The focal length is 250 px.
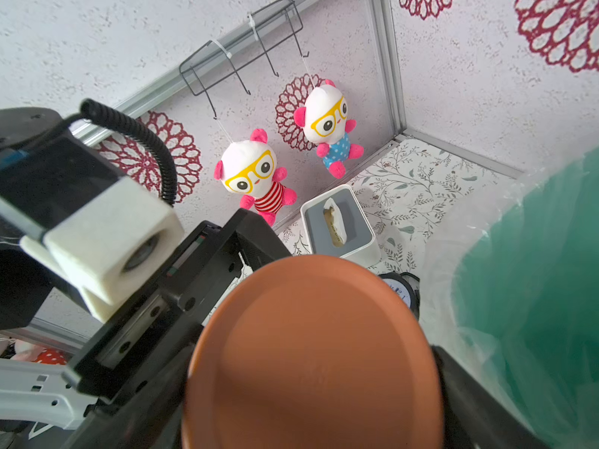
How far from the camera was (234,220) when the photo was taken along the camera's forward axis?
16.1 centimetres

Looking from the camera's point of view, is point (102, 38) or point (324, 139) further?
point (324, 139)

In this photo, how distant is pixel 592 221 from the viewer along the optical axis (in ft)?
0.59

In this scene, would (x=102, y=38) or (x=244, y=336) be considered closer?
(x=244, y=336)

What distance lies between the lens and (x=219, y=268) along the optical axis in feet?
0.51

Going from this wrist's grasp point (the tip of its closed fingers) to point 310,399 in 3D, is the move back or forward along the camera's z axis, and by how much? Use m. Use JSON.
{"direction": "back", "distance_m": 0.019}

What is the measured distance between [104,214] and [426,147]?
67.8cm

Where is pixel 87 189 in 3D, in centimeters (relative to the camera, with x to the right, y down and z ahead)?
(-6.5, -1.0, 8.1)

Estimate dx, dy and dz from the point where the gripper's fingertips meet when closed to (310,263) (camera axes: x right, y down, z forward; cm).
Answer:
(-0.2, -3.5, 0.2)

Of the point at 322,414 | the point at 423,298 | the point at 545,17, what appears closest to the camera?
the point at 322,414

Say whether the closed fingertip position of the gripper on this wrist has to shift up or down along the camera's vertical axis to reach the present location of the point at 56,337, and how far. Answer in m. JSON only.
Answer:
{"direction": "down", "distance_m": 0.204}

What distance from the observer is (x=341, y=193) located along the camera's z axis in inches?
21.90

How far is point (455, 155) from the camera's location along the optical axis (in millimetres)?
551

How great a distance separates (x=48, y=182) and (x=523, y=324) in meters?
0.36

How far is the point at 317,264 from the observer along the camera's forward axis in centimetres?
9.8

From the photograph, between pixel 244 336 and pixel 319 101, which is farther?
pixel 319 101

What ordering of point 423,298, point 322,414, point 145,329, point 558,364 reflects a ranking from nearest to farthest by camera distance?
point 322,414
point 145,329
point 423,298
point 558,364

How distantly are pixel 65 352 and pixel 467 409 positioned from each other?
88.2 cm

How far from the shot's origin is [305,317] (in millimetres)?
88

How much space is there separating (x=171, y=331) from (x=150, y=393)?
6.7 cm

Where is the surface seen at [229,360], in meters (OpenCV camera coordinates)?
(-0.022, 0.041, 0.083)

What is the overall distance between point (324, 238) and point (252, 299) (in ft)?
1.37

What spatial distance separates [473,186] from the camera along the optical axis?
1.589ft

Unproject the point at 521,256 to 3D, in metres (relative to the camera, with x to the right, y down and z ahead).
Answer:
(0.173, 0.023, 0.186)

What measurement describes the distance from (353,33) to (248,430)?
0.69m

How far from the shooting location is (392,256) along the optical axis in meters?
0.47

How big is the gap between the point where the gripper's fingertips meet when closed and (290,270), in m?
0.03
